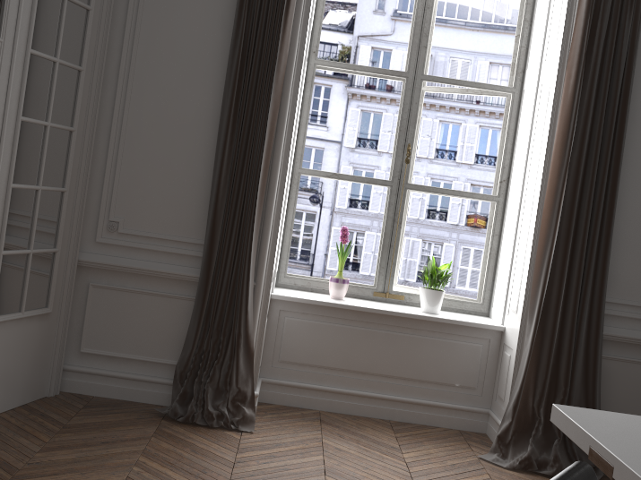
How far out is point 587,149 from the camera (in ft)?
15.0

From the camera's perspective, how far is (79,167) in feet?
14.4

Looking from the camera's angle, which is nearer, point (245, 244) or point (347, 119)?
point (245, 244)

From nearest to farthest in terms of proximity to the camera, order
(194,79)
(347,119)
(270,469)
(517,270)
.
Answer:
1. (270,469)
2. (194,79)
3. (517,270)
4. (347,119)

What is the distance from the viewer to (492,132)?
26.5 feet

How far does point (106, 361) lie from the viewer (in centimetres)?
465

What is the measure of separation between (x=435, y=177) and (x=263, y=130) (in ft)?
13.0

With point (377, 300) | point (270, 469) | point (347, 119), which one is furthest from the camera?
point (347, 119)

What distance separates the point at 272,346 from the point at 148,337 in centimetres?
81

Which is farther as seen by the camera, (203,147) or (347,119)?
(347,119)

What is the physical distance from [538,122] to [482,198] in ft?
2.23

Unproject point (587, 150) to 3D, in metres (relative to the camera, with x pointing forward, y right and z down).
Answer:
(4.56, 1.54, -0.51)

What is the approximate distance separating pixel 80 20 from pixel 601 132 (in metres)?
2.95

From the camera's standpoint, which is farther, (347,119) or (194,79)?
(347,119)

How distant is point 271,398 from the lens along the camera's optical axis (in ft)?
16.5

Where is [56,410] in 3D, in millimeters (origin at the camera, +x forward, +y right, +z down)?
(4254, -1412, 910)

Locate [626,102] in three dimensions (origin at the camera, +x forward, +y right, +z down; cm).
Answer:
(450, 174, -78)

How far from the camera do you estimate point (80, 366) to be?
182 inches

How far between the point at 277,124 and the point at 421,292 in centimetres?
147

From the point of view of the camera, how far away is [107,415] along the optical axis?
4.30 meters

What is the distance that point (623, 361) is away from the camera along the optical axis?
4.71m

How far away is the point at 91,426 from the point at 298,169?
2115 mm

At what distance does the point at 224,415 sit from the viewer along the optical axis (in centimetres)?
440
